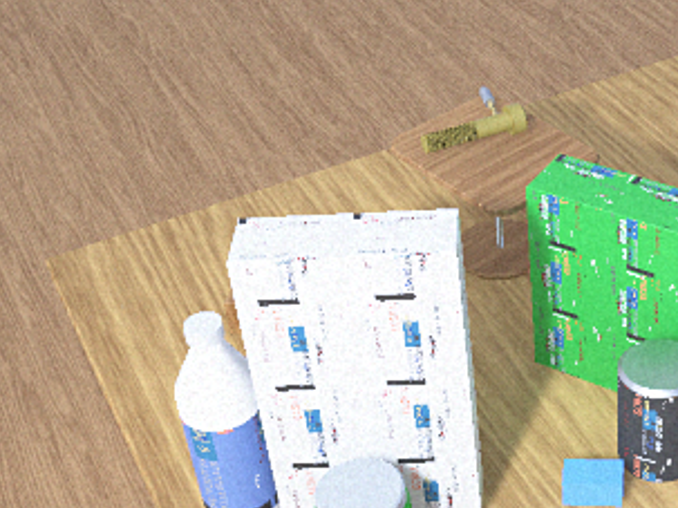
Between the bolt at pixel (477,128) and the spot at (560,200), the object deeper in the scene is the bolt at pixel (477,128).
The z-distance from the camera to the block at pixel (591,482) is 1.157m.
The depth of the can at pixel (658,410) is 1.124m.
